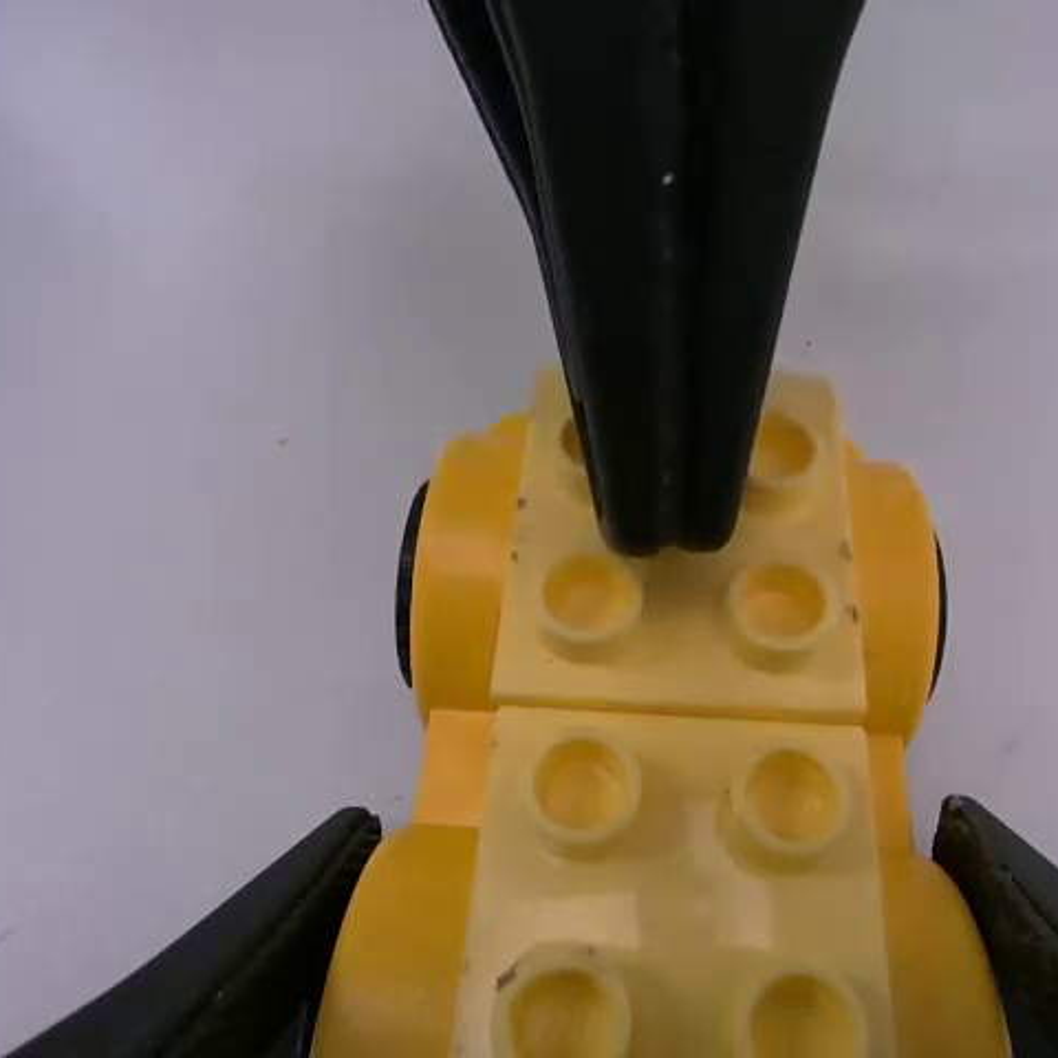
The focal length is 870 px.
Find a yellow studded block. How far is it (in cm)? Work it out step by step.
Pixel: (677, 898)
Edges: (474, 882), (880, 882)
Apparent size = 880 − 474 = 406 px
Physical size ≈ 3.0 cm
Distance = focal length × physical size ÷ apparent size = 870 × 3.0 ÷ 406 = 6.4 cm
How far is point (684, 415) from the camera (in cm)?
6.3
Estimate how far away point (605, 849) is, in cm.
6.4
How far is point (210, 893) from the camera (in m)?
0.100
